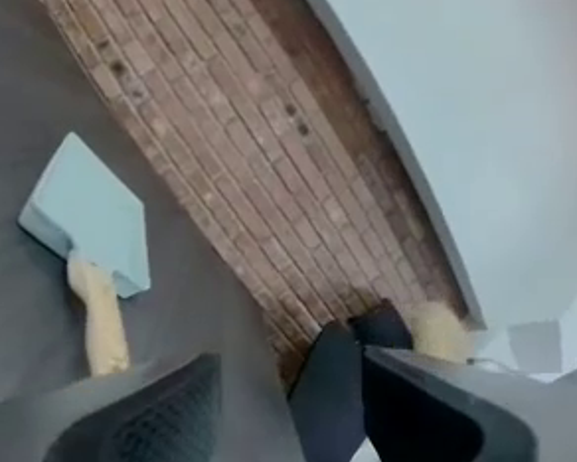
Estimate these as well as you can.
Taking depth into account, point (182, 218) and point (546, 192) are 136.8 cm apart.
The camera is separated from point (372, 415) by 10.1 cm.
Point (546, 192) lies at roughly 99.6 cm from the camera.
In this image, the depth of point (89, 348) is roughly 20.9 cm.
Of point (338, 281) and point (182, 218), the more remote from the camera is point (338, 281).
